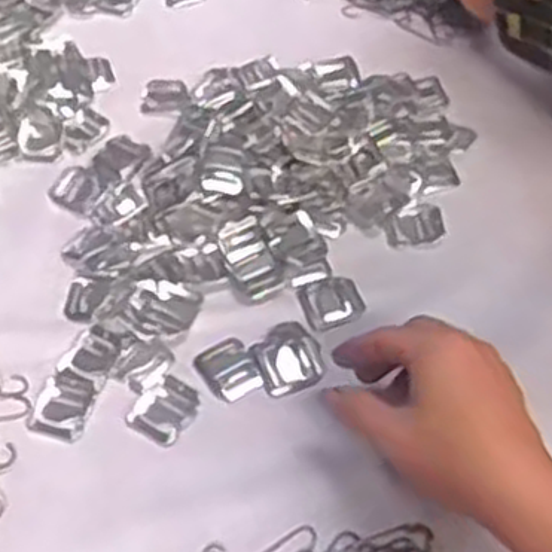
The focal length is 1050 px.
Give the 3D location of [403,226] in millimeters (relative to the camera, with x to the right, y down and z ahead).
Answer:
(79, -31, 654)

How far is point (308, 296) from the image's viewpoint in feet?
2.03

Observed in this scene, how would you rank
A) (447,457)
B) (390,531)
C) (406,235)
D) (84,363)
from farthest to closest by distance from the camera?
1. (406,235)
2. (84,363)
3. (390,531)
4. (447,457)

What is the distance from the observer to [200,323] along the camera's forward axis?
60.5 cm

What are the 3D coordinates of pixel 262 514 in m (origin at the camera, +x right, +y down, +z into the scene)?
(-0.007, 0.121, 0.538)

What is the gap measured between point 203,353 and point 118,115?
0.20 meters

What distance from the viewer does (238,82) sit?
2.359 ft

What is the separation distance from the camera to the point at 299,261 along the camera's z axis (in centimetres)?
62.5

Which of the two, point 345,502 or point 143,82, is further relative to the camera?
point 143,82

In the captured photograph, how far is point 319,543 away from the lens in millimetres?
528

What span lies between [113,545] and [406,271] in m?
0.24

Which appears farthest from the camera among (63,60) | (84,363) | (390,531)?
(63,60)

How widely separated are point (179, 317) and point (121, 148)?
14.4cm

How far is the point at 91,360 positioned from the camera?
587 mm

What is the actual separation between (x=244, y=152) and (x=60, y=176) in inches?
4.75

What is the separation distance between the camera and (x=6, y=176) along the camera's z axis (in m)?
0.67

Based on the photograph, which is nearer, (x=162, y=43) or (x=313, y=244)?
(x=313, y=244)

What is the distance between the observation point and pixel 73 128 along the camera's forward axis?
69.5 centimetres

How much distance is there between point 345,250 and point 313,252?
25 mm

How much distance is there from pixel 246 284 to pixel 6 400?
5.95 inches

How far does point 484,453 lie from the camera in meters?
0.46

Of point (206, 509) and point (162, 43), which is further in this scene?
point (162, 43)

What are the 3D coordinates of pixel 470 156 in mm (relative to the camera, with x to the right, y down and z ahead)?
(127, -78, 687)
